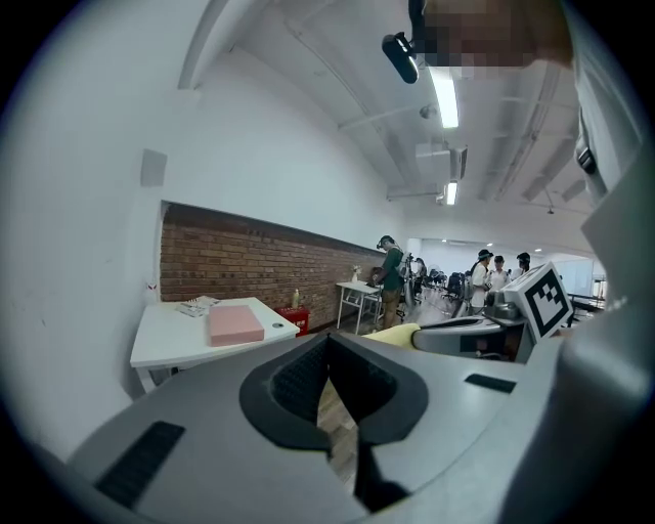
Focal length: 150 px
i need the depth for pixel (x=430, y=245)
The depth is 4.82m.
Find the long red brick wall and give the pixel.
(x=255, y=270)
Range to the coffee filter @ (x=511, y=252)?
I don't see the coffee filter anywhere in the frame.
